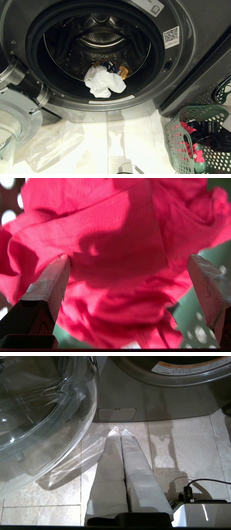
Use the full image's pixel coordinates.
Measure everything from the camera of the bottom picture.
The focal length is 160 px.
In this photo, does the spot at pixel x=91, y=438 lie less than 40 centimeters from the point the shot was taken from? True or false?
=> False
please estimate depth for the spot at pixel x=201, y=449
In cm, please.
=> 78.9 centimeters
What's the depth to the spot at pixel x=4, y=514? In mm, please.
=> 631 millimeters
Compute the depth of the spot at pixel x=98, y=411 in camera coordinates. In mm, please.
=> 668 millimeters
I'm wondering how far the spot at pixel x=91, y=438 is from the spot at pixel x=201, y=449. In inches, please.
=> 21.2 inches
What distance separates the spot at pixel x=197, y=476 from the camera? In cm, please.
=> 74.8 centimeters
